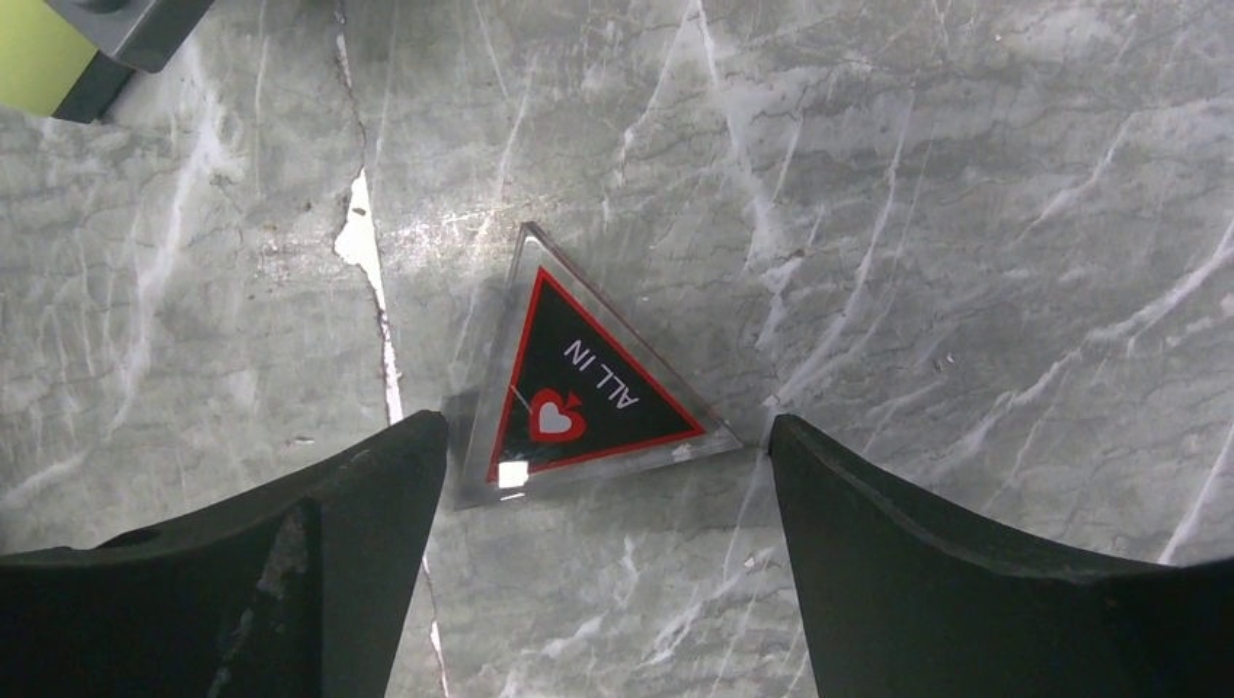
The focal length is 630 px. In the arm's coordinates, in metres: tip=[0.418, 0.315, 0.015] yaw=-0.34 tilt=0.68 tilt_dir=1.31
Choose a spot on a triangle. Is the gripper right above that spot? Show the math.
Triangle: pixel (588, 413)
Spot straight below the gripper: (605, 422)
Error right in the picture ≈ -0.004 m
Error up in the picture ≈ 0.002 m
Picture right, in the arm's axes = (cos(yaw), sin(yaw)) = (cos(-0.34), sin(-0.34)) = (0.943, -0.333)
Picture up, in the arm's axes = (-sin(yaw), cos(yaw)) = (0.333, 0.943)
Move = error right · picture right + error up · picture up = -0.004 · (0.943, -0.333) + 0.002 · (0.333, 0.943) = (-0.003, 0.003) m
Target = tip + move = (0.418, 0.315) + (-0.003, 0.003) = (0.415, 0.318) m
Distance to move = √((-0.003)² + 0.003²) = 0.004 m
Lined up (within 0.02 m)? 0.004 < 0.02, so yes
